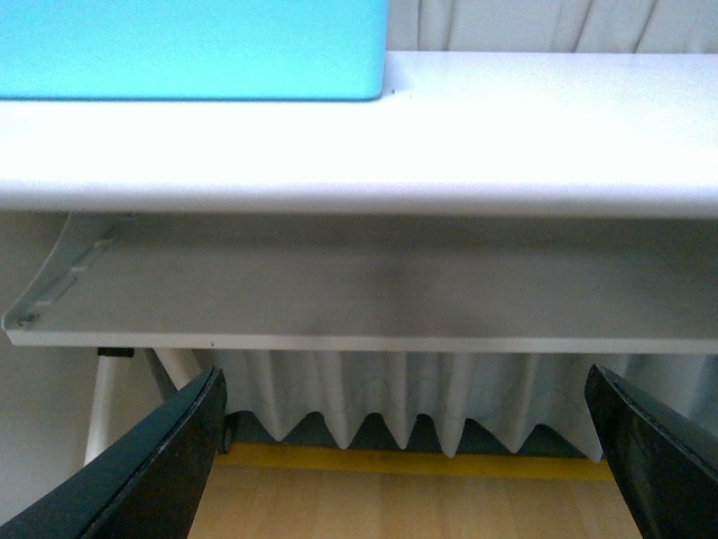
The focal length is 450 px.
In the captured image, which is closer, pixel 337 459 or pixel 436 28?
pixel 436 28

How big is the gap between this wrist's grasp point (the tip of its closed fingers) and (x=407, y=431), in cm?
80.0

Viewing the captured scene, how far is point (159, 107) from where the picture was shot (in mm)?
265

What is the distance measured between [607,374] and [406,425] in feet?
2.597

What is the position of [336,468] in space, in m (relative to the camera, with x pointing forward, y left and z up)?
(0.844, 0.043, -0.364)

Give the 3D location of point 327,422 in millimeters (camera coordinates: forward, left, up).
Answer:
(850, 60, -279)

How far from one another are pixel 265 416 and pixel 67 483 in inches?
32.82

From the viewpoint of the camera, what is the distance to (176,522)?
0.080 metres

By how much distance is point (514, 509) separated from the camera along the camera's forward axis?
79.2cm

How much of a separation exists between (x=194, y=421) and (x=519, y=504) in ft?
2.853

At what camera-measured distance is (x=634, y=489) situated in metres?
0.085

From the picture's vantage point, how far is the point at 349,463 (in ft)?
2.792

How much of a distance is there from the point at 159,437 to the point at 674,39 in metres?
0.715

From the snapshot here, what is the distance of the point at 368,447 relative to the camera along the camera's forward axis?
0.867 metres

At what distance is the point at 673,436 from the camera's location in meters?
0.076

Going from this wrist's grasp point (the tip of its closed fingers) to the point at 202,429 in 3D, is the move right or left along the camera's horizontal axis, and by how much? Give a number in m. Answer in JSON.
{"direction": "left", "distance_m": 0.039}

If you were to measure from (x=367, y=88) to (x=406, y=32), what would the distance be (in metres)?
0.303

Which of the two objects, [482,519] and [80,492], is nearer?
[80,492]

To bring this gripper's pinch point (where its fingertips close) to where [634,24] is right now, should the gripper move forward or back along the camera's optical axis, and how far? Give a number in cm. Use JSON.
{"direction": "forward", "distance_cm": 43.4}

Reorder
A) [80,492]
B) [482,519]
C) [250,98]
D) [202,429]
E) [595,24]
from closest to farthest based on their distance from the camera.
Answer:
[80,492] < [202,429] < [250,98] < [595,24] < [482,519]

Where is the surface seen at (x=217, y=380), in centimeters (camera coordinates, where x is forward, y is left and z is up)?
(9.5, 3.0, -2.2)

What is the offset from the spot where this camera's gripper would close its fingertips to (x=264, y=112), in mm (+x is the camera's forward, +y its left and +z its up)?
(156, 63, 115)

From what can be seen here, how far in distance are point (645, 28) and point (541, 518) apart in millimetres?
766

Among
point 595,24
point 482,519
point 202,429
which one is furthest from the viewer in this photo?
point 482,519

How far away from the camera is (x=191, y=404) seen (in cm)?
8.4

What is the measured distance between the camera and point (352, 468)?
2.767ft

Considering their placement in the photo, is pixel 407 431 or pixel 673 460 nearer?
pixel 673 460
